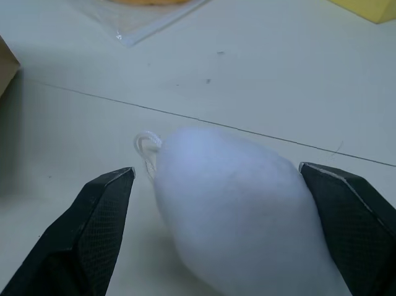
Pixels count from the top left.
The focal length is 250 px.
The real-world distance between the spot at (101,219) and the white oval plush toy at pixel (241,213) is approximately 42 mm.
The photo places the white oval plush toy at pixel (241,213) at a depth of 78 mm.
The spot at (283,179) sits 85 mm from the camera.
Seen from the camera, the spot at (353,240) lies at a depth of 67 mm.
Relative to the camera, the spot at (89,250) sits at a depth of 61 mm.
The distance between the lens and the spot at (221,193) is 80 mm.
